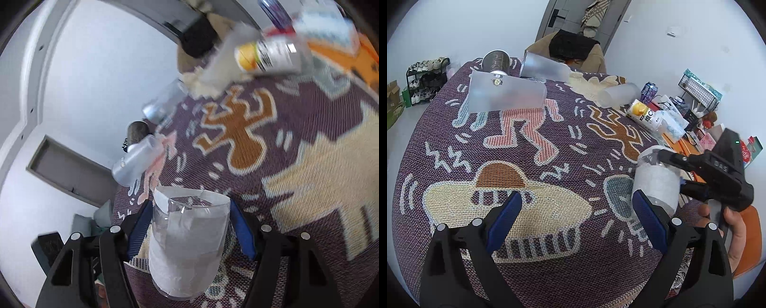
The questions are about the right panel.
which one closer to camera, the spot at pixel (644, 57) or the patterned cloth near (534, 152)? The patterned cloth near (534, 152) is nearer the lens.
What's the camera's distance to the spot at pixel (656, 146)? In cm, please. It's about 19.7 cm away.
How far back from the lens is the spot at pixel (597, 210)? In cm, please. I'd say 19.4 cm.
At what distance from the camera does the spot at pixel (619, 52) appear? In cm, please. 133.7 cm or so.
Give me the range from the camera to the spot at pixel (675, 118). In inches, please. 17.9 in.
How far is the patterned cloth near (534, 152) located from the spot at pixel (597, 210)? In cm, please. It comes to 12.9 cm.
